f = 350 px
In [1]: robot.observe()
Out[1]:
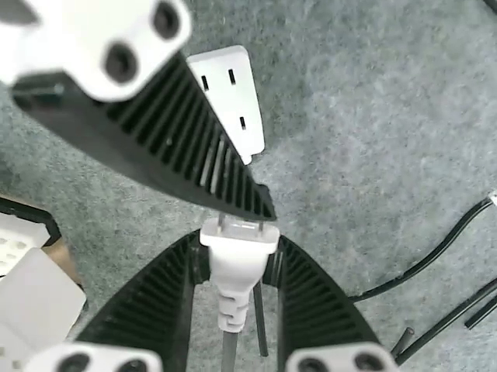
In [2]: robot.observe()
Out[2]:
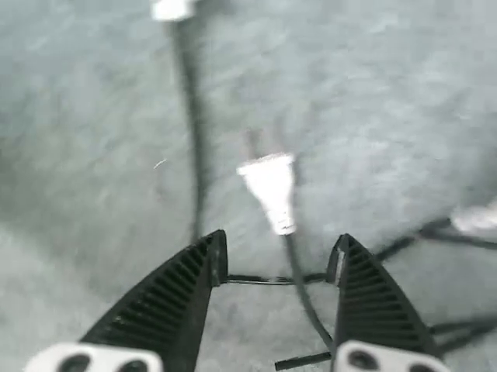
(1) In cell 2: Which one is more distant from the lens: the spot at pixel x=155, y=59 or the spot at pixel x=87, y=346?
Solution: The spot at pixel x=155, y=59
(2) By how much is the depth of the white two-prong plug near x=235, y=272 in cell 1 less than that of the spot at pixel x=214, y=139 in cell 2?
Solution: 5.1 cm
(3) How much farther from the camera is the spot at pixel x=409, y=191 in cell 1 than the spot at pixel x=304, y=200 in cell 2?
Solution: 3.0 cm
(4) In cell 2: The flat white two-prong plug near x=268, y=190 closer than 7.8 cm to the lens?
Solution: No
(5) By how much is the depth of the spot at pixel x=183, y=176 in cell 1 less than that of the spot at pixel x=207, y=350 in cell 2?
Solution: 17.1 cm
